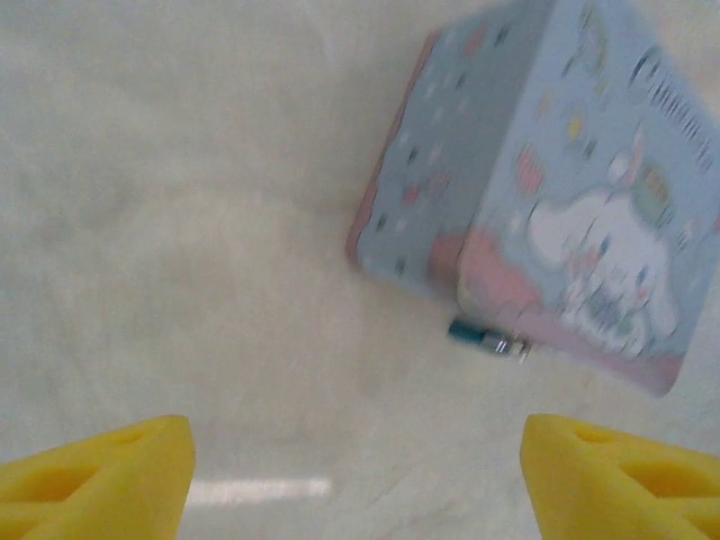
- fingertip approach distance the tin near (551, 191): 83 mm.
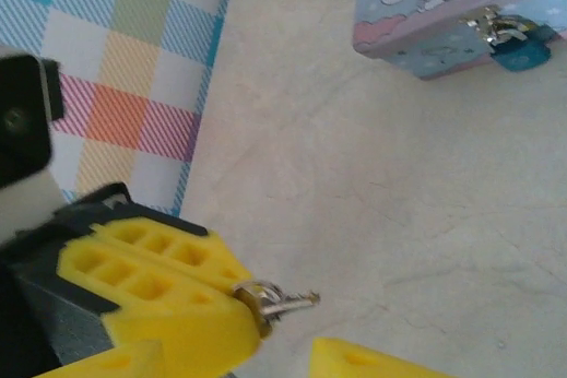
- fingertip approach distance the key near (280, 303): 22 mm.
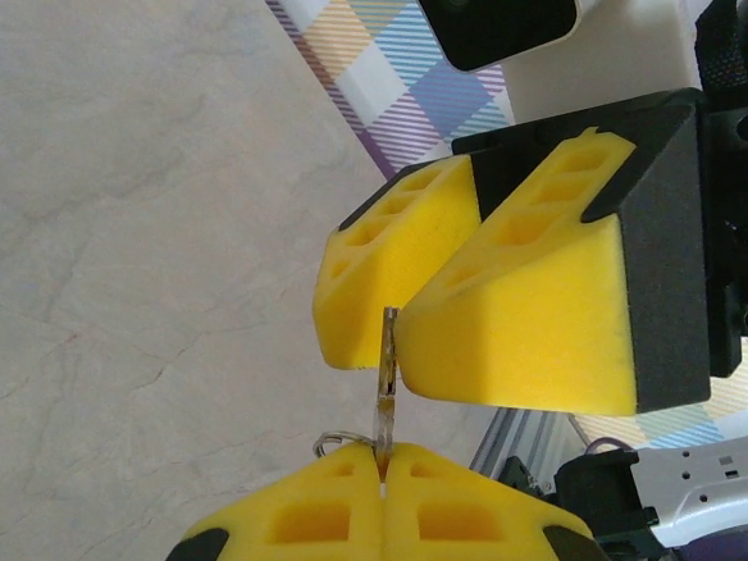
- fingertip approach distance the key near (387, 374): 8 mm.
